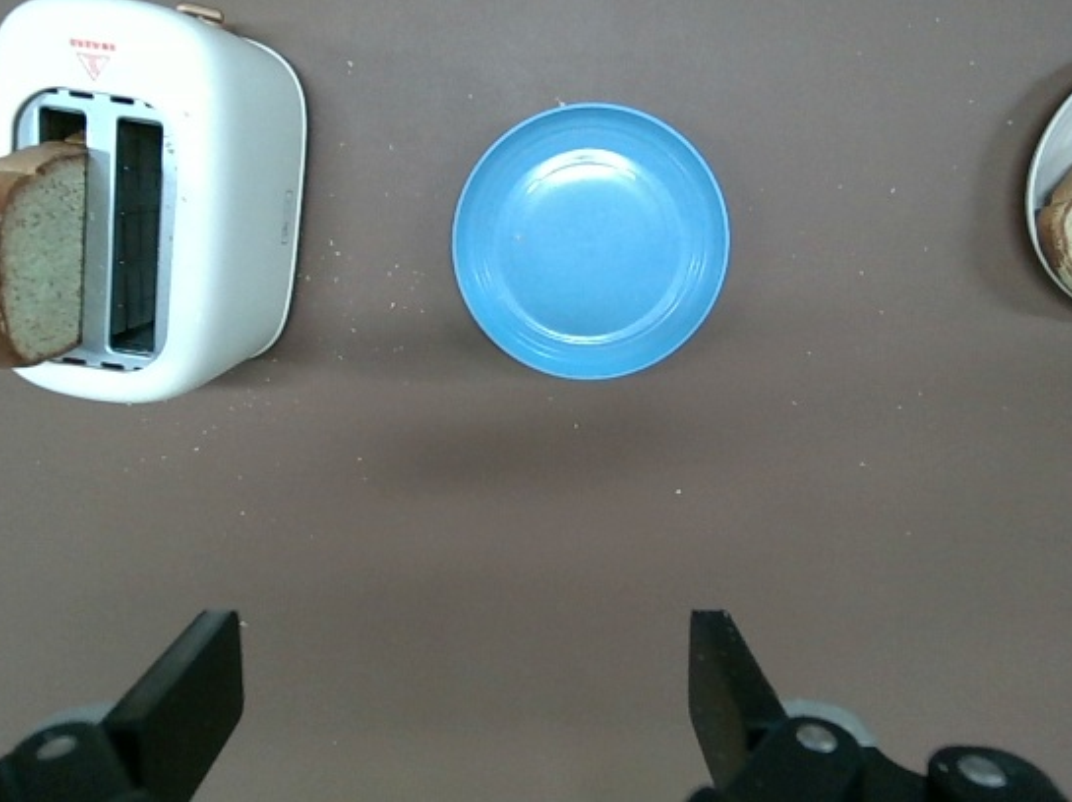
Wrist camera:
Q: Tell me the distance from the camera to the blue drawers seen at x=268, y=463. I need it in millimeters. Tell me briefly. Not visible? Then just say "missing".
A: missing
